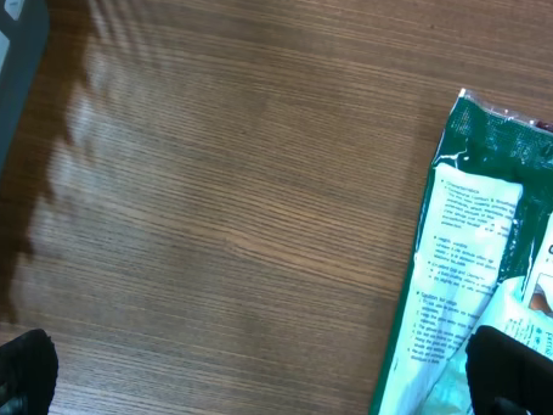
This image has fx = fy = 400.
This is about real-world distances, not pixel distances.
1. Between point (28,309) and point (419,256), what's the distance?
23.4 cm
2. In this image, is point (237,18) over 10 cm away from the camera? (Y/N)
Y
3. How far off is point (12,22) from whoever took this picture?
19.4 cm
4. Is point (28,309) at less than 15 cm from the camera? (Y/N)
N
